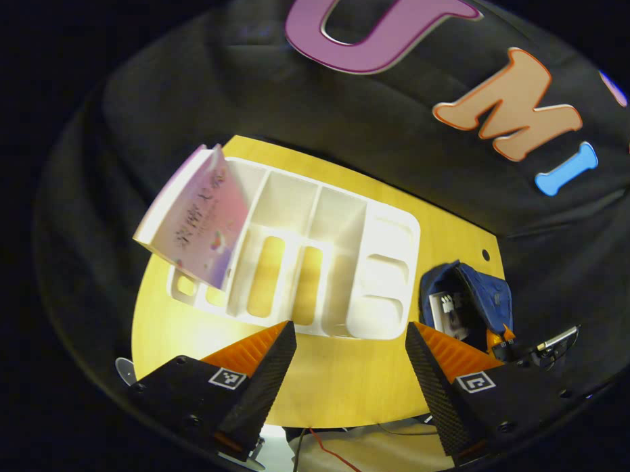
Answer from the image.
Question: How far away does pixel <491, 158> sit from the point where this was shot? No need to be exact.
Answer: ~36 cm

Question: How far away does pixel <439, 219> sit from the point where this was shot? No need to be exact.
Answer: ~64 cm

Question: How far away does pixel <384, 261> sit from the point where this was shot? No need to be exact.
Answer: ~32 cm

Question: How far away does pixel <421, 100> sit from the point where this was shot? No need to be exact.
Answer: ~28 cm

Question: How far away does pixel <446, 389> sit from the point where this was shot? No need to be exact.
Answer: ~5 cm

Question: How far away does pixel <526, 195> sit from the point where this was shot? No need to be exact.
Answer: ~40 cm

